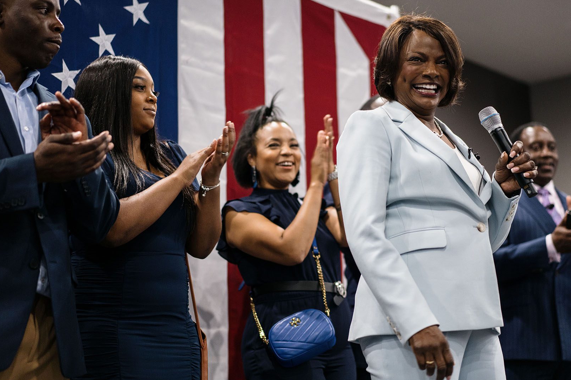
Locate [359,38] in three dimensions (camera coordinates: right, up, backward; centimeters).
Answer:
(49, 102, -424)

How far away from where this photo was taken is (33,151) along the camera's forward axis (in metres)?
1.60

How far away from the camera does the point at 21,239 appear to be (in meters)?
1.57

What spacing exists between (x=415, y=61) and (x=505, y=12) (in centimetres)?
486

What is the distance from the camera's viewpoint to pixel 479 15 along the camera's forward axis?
6238 millimetres

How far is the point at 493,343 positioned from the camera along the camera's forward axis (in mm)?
1673

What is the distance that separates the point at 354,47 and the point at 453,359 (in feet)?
9.91

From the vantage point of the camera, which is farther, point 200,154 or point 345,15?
point 345,15

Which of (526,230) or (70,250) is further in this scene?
(526,230)

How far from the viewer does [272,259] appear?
284 cm

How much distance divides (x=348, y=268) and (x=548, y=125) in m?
5.69

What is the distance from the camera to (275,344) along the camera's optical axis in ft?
8.62

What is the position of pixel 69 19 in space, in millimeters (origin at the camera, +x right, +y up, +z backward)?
(-1018, 805, -2977)

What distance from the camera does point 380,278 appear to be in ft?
5.10

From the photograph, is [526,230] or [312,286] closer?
[312,286]

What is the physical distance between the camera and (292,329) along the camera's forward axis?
8.63ft

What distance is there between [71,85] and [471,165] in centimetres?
191

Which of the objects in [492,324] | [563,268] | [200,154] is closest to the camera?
[492,324]

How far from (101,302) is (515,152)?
4.49ft

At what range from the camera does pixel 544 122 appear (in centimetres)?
814

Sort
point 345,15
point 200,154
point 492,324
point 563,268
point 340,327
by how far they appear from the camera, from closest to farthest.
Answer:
1. point 492,324
2. point 200,154
3. point 340,327
4. point 563,268
5. point 345,15

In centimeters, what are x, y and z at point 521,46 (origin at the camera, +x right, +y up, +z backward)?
(263, 160, -707)

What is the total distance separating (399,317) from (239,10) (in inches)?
99.5
